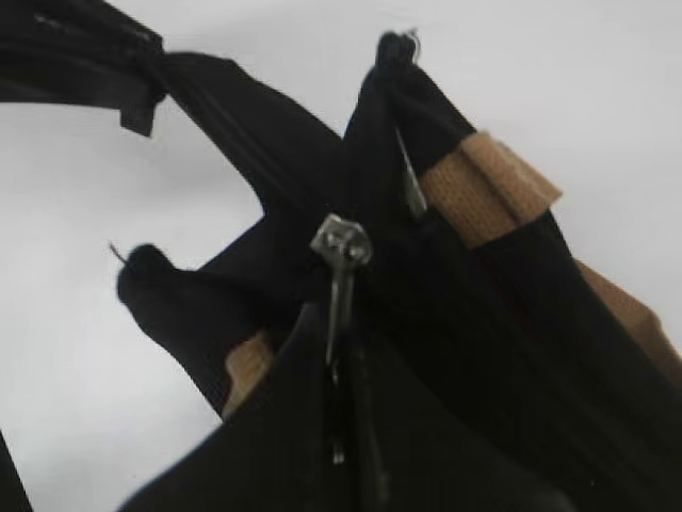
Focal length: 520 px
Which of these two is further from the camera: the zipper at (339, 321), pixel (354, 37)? Pixel (354, 37)
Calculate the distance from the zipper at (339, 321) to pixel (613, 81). 34.2 cm
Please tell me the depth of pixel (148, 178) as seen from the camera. 32.7 cm
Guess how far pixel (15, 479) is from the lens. 28.2 cm
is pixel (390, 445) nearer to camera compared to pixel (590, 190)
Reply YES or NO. YES
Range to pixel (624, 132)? 35.6 cm
